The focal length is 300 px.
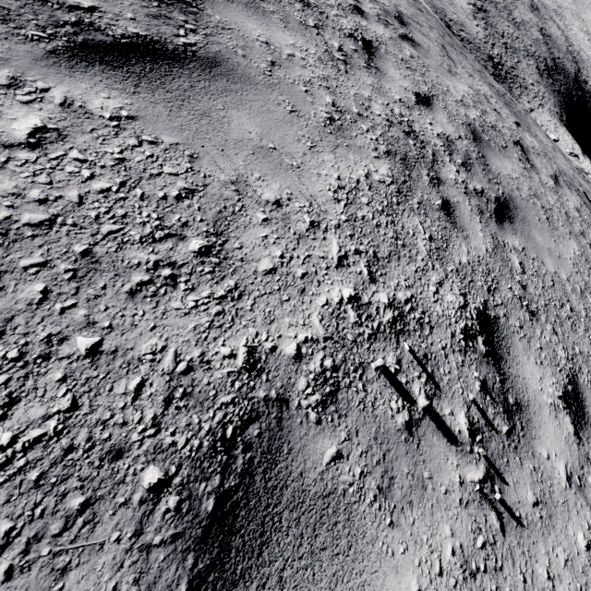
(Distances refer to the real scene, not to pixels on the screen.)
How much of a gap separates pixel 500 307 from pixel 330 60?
308 cm

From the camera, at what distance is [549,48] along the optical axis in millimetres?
72062

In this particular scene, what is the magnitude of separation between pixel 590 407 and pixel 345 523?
2767 millimetres

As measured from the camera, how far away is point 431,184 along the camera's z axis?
3.07m

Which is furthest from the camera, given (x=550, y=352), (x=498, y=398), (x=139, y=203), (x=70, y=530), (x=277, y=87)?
(x=550, y=352)

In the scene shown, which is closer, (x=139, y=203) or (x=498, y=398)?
(x=139, y=203)

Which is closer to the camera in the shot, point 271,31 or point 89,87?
point 89,87

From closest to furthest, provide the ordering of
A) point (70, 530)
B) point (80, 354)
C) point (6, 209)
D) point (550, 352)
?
point (70, 530) → point (80, 354) → point (6, 209) → point (550, 352)

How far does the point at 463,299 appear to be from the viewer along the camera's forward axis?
2379 millimetres

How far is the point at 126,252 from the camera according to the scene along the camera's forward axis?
126 cm

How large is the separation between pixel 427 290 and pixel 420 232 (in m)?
0.61

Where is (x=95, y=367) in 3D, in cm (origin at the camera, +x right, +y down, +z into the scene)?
(-70, 25, 103)

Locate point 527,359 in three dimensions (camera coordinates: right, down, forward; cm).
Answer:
(192, 53, 245)

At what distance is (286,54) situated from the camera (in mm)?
2770

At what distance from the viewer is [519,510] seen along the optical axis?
1.68 meters

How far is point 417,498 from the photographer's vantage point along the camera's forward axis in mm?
1407

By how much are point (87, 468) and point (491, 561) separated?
1.86m

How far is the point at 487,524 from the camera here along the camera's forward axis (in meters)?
1.53

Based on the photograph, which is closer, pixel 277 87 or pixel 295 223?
pixel 295 223

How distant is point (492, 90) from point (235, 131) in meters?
12.7

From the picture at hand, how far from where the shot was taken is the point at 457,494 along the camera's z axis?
1.53 meters

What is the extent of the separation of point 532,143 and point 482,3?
83842 mm

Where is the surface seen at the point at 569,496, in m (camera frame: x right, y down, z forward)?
(1.80, 1.32, 1.94)
